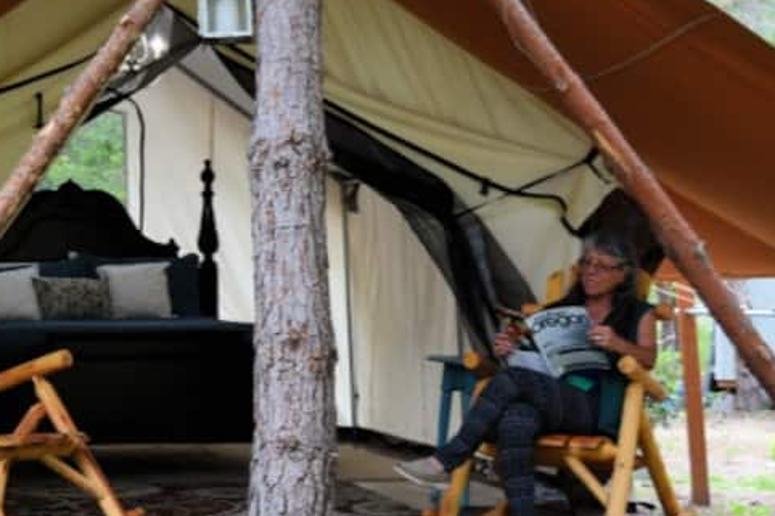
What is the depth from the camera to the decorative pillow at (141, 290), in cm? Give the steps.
Edge pixels: (100, 274), (168, 274)
True size parallel to the image plane ≈ 30.9 cm
Size in the image = 168 - 100 = 68 px
Focal length ≈ 1730 px
Depth = focal length * true size / size in the image = 1730 * 30.9 / 68 = 786.1 cm
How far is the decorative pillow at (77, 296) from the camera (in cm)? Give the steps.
Edge pixels: (36, 298), (110, 298)
True size parallel to the image plane ≈ 32.7 cm
Size in the image = 110 - 36 = 74 px
Depth = focal length * true size / size in the image = 1730 * 32.7 / 74 = 764.5 cm
